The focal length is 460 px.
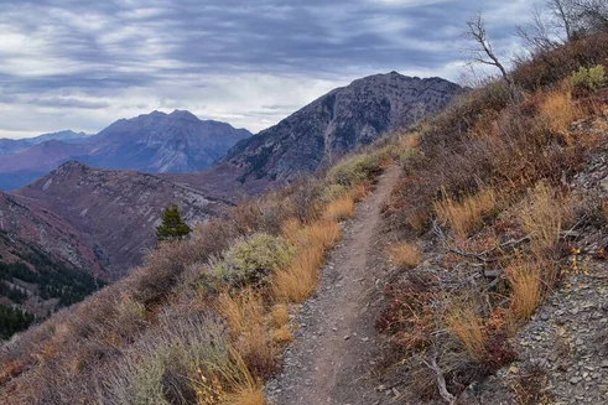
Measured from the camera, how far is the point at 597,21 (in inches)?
761

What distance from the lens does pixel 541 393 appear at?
11.8ft

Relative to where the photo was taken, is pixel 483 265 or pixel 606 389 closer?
pixel 606 389

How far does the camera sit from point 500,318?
14.8 feet

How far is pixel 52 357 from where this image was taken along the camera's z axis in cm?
1047

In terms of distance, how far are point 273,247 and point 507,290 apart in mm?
5039

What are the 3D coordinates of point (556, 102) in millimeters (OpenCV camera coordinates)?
(4600, -1825, 8447)

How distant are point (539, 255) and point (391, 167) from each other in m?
10.8

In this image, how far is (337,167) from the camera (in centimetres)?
1701

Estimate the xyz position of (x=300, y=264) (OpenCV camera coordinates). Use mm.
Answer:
(-68, 1101, 8188)

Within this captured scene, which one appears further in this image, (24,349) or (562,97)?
(24,349)

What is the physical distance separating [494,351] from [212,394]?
302cm

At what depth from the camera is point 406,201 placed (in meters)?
9.74

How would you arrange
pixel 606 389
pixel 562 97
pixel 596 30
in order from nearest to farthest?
pixel 606 389, pixel 562 97, pixel 596 30

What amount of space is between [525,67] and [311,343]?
11.9 metres

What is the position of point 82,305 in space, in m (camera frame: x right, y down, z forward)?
(-8.63, 4.00, 17.90)

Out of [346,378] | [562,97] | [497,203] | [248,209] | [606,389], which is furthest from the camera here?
[248,209]

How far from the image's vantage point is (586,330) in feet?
13.0

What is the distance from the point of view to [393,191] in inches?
450

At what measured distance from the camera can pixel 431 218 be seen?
26.1 feet

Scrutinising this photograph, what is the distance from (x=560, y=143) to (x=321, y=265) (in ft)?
14.6

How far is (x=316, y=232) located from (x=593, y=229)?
5331 mm

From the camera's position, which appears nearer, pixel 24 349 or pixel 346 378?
pixel 346 378
